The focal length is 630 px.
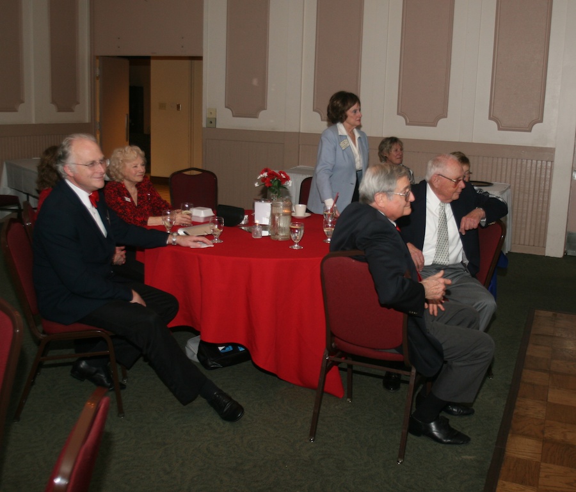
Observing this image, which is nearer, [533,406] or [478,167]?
[533,406]

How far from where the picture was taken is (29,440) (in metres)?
2.72

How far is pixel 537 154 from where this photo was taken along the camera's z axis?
21.3 ft

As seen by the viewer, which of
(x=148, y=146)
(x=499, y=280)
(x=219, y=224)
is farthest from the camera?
(x=148, y=146)

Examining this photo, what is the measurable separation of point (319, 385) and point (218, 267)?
28.9 inches

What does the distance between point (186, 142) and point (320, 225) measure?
7434mm

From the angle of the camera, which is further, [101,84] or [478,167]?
[101,84]

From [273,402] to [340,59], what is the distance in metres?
5.06

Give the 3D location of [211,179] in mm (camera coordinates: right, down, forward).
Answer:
(-610, -531, 5020)

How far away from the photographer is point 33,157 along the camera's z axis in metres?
8.11

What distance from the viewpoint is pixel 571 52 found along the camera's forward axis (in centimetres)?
618

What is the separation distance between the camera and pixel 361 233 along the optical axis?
248 centimetres

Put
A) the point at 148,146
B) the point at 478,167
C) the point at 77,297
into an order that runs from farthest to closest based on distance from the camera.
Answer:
the point at 148,146 > the point at 478,167 > the point at 77,297

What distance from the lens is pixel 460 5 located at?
21.4 feet

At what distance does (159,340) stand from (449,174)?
1634 mm

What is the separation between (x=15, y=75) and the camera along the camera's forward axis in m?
7.69

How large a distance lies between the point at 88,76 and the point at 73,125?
743 mm

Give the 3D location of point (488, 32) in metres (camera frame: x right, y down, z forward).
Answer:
(2.06, -2.19, 6.47)

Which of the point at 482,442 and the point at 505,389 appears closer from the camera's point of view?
the point at 482,442

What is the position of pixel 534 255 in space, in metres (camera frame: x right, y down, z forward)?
(2.61, 0.10, 6.66)

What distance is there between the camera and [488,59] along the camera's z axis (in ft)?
21.4

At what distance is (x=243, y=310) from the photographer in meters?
3.07

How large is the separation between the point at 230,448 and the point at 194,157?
28.3ft
